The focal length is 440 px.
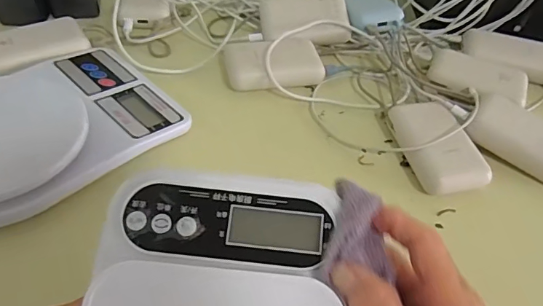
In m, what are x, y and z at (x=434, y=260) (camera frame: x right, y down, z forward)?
(0.086, 0.057, 0.235)

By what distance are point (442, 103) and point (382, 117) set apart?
0.195 feet

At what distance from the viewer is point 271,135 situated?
17.20 inches

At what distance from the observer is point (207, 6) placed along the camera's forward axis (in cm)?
56.9

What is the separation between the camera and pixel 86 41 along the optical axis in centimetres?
48.5

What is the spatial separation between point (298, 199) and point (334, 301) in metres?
0.062

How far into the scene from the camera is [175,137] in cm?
41.5

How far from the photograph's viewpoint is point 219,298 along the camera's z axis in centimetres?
23.2

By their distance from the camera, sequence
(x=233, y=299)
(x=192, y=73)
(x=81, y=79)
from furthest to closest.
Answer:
(x=192, y=73), (x=81, y=79), (x=233, y=299)

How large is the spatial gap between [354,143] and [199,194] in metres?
0.218

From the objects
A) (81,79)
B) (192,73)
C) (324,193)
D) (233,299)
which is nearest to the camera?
(233,299)

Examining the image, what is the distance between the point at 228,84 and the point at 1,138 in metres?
0.217

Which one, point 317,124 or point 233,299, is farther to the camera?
point 317,124

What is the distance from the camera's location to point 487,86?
1.531 ft

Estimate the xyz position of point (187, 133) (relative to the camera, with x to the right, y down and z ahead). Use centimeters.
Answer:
(-8.1, -1.9, 42.6)

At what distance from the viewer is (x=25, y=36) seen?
1.548ft

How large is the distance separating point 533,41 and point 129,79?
469 mm

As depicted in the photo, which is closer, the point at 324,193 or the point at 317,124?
the point at 324,193

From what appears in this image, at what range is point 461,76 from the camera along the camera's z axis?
1.595ft

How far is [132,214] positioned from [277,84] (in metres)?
0.249

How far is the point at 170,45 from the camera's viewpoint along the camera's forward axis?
0.523m

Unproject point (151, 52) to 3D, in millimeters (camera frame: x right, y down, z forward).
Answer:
(-138, -115, 510)
